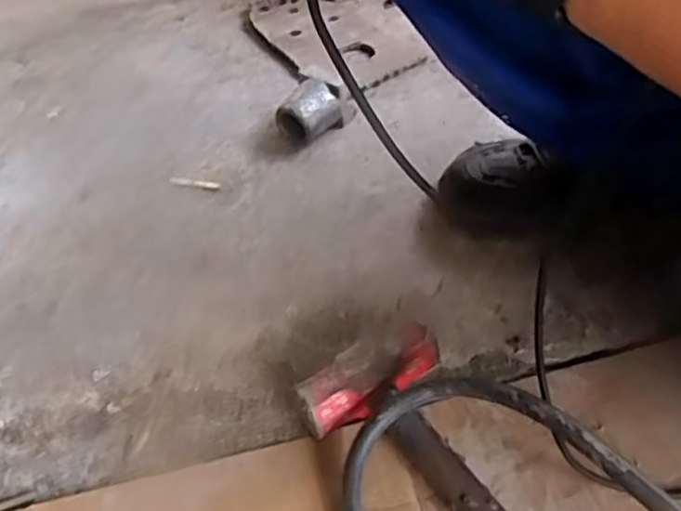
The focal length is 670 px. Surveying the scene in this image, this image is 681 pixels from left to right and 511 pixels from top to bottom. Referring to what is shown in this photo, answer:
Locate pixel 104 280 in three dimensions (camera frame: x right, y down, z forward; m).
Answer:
(-0.209, 0.022, 0.590)

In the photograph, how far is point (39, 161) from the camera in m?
0.712

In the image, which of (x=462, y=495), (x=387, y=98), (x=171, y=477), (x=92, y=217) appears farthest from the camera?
(x=387, y=98)

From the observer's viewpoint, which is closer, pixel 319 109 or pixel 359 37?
pixel 319 109

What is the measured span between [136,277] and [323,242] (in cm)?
17.0

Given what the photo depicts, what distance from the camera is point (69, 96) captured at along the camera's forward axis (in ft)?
2.586

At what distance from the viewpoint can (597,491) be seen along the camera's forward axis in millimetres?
430

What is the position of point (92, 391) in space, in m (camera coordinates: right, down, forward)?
(-0.191, 0.105, 0.512)

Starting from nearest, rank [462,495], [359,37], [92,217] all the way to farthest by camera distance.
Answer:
[462,495], [92,217], [359,37]

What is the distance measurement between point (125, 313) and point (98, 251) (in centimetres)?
8.9

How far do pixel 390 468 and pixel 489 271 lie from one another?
0.650 ft

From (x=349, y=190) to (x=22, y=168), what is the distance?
0.352 meters

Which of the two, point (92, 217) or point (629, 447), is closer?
point (629, 447)

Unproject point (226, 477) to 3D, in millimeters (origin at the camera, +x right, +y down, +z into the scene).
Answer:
(-78, 151, 453)

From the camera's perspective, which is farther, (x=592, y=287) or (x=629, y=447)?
(x=592, y=287)

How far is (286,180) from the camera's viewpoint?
0.669 metres

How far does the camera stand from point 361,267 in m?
0.584

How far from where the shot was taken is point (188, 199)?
0.659 m

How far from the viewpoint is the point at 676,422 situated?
46.2 cm

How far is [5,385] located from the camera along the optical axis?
20.52 inches

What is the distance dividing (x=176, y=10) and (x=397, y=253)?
55.8 cm

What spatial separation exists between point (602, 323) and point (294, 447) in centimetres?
26.4

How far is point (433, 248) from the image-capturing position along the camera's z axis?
0.588 meters
